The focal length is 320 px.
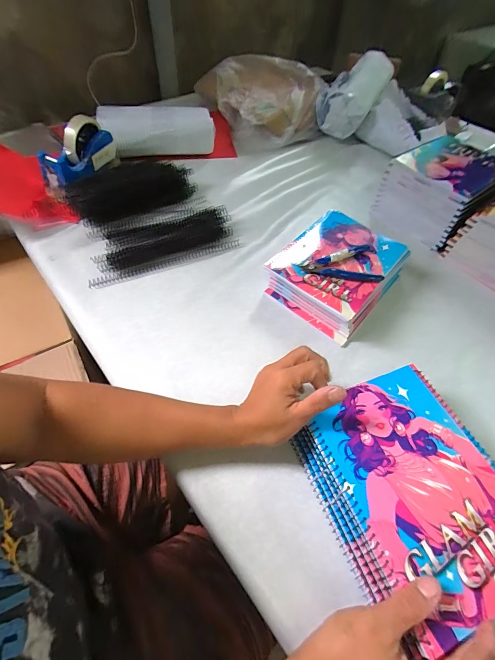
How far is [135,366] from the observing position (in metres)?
0.418

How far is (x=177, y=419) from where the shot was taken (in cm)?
33.5

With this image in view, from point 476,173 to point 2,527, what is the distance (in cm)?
79.7

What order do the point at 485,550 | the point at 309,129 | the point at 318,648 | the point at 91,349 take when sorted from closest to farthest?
the point at 318,648
the point at 485,550
the point at 91,349
the point at 309,129

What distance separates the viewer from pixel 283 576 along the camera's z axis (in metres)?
0.312

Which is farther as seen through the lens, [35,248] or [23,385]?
[35,248]

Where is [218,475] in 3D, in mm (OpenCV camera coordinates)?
(-32, 155, 355)

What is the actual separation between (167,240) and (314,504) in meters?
0.439

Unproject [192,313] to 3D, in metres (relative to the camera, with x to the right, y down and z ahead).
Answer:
(-0.083, -0.026, 0.470)

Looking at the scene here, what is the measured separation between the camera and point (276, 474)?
360 millimetres

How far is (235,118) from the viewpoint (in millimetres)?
766

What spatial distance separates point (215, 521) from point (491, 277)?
1.880 ft

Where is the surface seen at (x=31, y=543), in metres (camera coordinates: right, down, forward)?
(-0.164, 0.160, 0.251)

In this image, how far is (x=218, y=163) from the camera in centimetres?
72.4

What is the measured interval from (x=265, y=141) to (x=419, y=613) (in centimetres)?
83.5

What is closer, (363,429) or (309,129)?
(363,429)

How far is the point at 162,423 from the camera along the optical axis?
1.082ft

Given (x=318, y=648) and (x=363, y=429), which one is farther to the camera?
(x=363, y=429)

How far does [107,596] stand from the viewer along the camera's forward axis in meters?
0.355

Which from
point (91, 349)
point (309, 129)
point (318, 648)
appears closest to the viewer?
point (318, 648)

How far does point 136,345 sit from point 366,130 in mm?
790

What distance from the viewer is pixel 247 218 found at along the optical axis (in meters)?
0.593

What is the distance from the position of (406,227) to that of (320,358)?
0.404m
